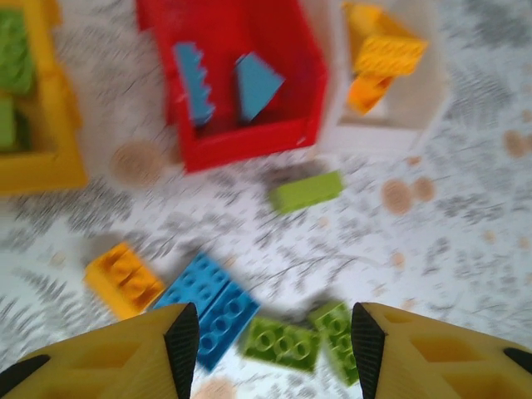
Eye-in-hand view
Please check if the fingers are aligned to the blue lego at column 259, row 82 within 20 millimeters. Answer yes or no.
No
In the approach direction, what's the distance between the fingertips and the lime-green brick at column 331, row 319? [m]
0.136 meters
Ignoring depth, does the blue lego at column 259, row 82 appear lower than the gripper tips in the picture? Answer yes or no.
No
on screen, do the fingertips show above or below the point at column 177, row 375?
Above
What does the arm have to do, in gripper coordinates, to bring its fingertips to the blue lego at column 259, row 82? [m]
Left 0.010 meters, up 0.041 meters, forward 0.225 meters
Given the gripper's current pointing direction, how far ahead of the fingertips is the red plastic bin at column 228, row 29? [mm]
284 millimeters
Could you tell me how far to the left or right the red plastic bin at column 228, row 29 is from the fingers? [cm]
Left 4.2 centimeters
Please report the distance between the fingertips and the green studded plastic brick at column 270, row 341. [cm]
18.1 centimeters
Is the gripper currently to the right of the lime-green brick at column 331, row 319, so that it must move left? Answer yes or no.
No
